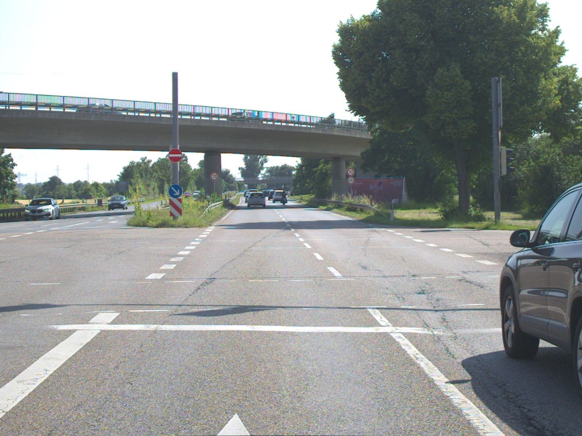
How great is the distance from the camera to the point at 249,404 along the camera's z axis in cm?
878

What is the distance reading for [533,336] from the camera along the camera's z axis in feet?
36.0

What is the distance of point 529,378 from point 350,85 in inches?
2195

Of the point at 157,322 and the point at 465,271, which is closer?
the point at 157,322

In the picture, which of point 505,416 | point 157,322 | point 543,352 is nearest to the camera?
point 505,416

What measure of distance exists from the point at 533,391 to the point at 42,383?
381 cm

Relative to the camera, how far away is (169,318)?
47.8 feet

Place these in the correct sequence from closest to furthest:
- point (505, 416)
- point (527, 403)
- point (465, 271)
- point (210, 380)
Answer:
point (505, 416)
point (527, 403)
point (210, 380)
point (465, 271)

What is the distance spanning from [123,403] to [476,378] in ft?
10.1

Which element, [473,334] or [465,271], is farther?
[465,271]

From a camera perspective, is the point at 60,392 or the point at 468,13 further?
the point at 468,13

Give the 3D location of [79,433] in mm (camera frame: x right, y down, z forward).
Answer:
(-1321, 1339, 7774)

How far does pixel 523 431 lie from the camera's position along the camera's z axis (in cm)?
800

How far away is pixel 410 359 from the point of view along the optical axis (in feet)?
37.2

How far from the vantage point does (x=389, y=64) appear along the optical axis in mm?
61644

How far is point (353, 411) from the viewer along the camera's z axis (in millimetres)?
8640

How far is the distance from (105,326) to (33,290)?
4.98m

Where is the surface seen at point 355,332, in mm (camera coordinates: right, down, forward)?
(689, 1223, 13330)

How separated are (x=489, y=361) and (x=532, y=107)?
48.8 meters

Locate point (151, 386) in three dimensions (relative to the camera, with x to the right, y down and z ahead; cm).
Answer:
(-108, 129, 961)

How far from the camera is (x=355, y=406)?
8840mm

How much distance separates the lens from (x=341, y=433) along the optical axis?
782 centimetres

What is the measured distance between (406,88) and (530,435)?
55546mm
